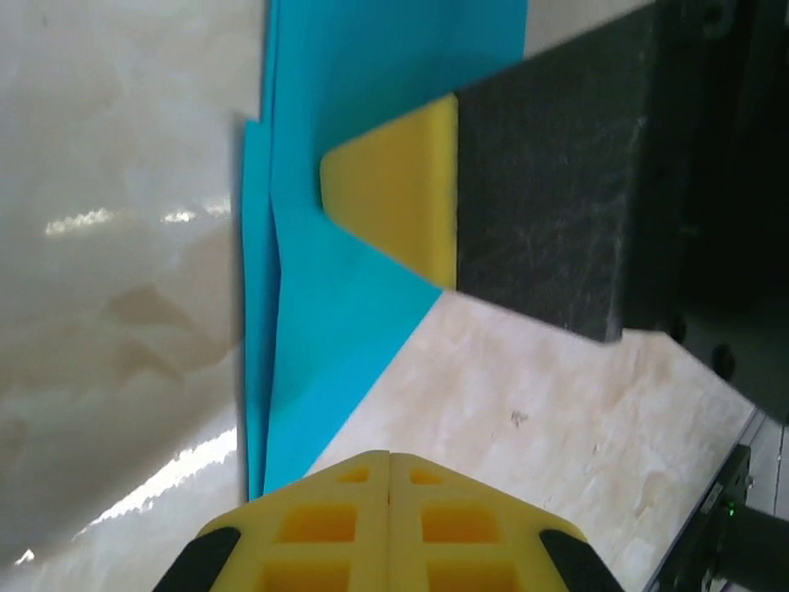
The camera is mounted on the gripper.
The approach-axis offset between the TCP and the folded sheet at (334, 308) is 3.9 centimetres.
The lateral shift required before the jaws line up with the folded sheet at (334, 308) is 1.4 centimetres to the left.
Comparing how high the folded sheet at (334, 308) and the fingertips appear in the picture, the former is higher.
